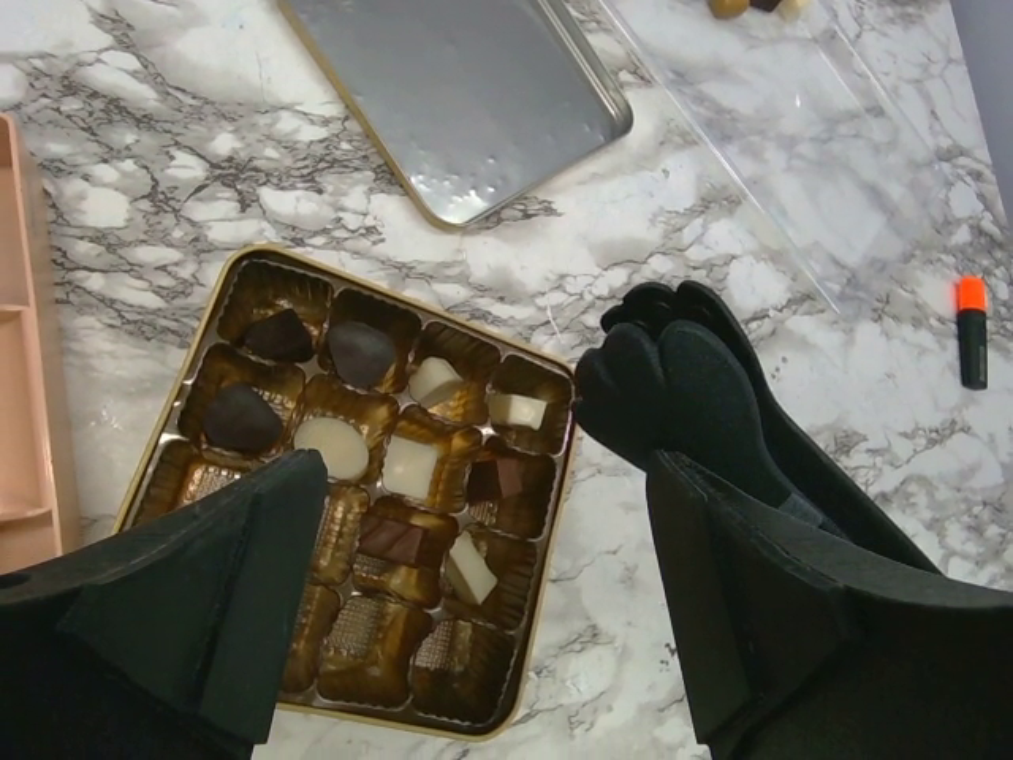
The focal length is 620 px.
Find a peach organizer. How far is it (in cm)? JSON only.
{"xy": [37, 458], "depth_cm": 23.6}
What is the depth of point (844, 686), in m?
0.065
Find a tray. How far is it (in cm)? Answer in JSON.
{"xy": [391, 649], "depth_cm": 29.9}
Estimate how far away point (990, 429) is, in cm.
56.7
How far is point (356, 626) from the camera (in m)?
0.297
